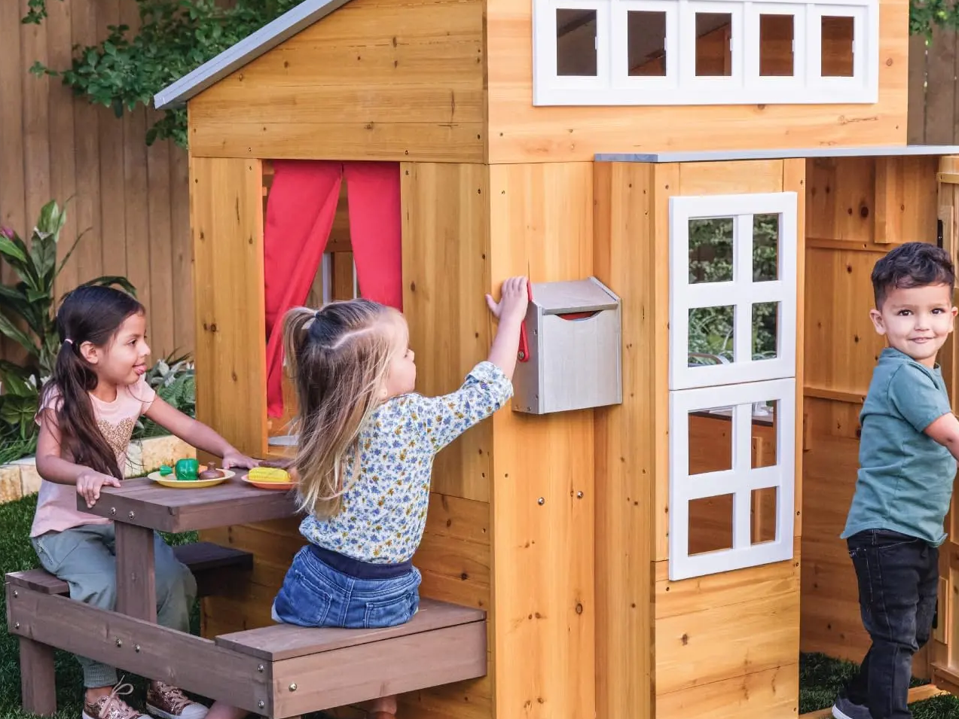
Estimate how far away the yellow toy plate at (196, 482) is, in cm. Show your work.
Opposite edges: (146, 476), (235, 476)
Physical size ≈ 25.0 cm
Apparent size = 235 - 146 = 89 px
Focal length ≈ 1590 px
Distance = focal length * physical size / apparent size = 1590 * 25.0 / 89 = 446.6 cm
